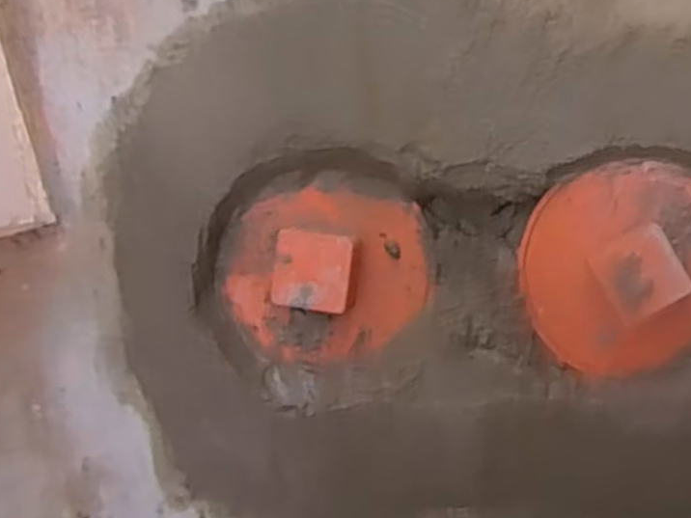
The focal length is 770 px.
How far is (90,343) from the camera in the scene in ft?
2.15

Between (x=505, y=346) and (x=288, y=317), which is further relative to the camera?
(x=288, y=317)

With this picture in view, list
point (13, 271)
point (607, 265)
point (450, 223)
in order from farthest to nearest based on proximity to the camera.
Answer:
point (13, 271)
point (450, 223)
point (607, 265)

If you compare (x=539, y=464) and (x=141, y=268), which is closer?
(x=539, y=464)

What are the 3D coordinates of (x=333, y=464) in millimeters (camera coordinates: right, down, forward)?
(-5, 157, 608)

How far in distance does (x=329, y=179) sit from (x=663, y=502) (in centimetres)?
35.3

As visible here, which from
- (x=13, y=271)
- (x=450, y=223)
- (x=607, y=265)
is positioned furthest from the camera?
(x=13, y=271)

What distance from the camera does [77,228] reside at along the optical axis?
0.64 metres

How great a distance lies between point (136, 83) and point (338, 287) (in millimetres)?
213

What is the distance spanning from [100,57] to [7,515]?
36.7cm

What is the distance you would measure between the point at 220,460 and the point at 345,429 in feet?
0.33

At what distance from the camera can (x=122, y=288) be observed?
0.64m

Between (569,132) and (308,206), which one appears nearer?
(569,132)

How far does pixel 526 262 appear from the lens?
1.858 feet

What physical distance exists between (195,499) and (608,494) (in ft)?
1.05

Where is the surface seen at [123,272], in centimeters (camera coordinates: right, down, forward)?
(-16.2, 1.0, 64.1)

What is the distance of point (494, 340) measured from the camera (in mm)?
570

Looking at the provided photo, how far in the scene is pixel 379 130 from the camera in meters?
0.57

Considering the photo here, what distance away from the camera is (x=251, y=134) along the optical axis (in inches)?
23.42

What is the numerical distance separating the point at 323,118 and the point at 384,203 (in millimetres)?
77

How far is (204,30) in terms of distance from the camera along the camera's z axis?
1.953ft

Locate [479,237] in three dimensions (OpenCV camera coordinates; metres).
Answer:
(0.103, -0.016, 0.580)

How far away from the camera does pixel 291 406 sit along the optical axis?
613 mm
